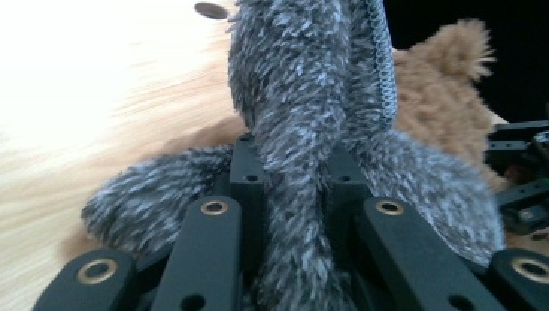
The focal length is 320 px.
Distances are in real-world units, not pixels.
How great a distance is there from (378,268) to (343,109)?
5.5 centimetres

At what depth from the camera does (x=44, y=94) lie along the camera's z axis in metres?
0.258

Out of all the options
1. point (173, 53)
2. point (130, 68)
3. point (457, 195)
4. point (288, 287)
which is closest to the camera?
point (288, 287)

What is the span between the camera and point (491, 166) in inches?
11.14

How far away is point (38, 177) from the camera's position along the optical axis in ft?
0.685

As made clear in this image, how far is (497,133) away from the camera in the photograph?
27.9cm

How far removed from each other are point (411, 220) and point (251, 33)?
0.075 m

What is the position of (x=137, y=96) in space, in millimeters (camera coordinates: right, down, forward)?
(-124, -53, 290)

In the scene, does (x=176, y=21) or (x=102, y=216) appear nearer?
(x=102, y=216)

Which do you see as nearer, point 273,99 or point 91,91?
point 273,99

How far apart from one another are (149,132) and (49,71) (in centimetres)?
11.1

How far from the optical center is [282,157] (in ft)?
0.308

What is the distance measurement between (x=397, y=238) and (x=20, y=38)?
0.373 meters

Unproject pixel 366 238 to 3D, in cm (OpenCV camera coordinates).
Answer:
(2.1, 1.9, 7.4)

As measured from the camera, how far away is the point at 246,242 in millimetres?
86

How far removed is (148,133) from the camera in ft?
0.863

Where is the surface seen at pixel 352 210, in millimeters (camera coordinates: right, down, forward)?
(20, 14, 85)

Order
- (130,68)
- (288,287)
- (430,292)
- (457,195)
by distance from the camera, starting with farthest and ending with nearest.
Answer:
(130,68) > (457,195) > (288,287) > (430,292)

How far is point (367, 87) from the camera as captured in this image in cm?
12.9

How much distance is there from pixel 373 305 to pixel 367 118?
0.076 meters

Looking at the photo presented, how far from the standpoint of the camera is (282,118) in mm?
100

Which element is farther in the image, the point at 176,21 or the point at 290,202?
the point at 176,21
